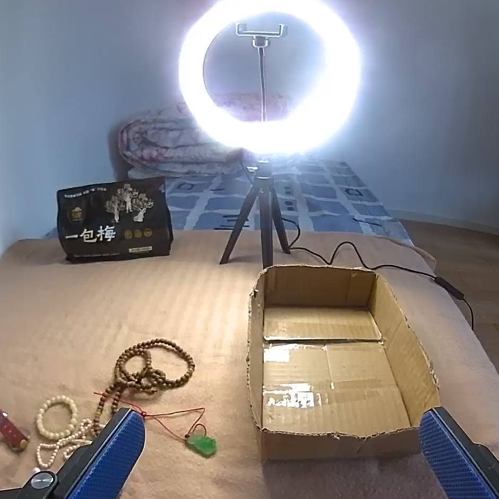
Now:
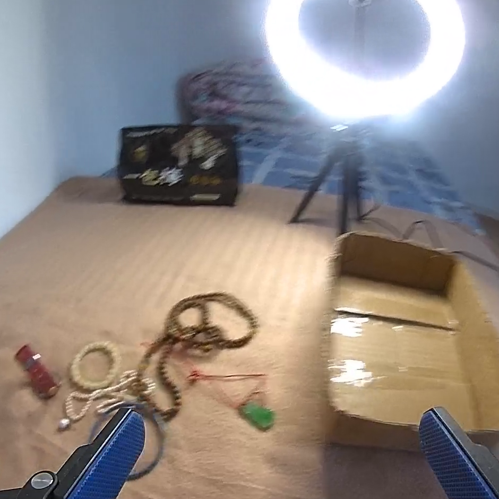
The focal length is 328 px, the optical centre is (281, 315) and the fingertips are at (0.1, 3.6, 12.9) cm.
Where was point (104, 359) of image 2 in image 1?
[64, 411]
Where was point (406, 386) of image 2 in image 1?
[338, 400]
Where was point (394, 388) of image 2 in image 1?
[326, 403]
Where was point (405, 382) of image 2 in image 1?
[336, 396]
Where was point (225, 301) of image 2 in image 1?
[164, 346]
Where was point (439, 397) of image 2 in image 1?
[371, 405]
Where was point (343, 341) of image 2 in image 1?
[273, 367]
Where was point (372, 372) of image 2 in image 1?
[305, 392]
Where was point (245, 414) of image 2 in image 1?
[190, 445]
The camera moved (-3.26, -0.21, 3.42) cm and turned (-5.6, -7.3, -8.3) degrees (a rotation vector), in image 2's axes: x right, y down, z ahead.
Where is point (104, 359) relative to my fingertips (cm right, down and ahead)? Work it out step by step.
In image 1: (64, 411)
Lens distortion: too large to triangulate
Estimated depth: about 30.4 cm
Right of the camera: about -18.6 cm
Down from the camera: about 4.6 cm
Offset = (right, down, depth) - fingertips = (-18.6, 4.6, 30.4) - (0.1, 3.6, 12.9) = (-18.7, 1.0, 17.5) cm
Is that point where the fingertips would close? no
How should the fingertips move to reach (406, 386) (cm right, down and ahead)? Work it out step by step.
In image 1: (338, 400)
Lens distortion: too large to triangulate
Estimated depth: about 30.0 cm
Right of the camera: about 12.3 cm
Down from the camera: about 7.0 cm
Offset = (right, down, depth) - fingertips = (12.3, 7.0, 30.0) - (0.1, 3.6, 12.9) = (12.2, 3.4, 17.1) cm
Is that point where the fingertips would close? no
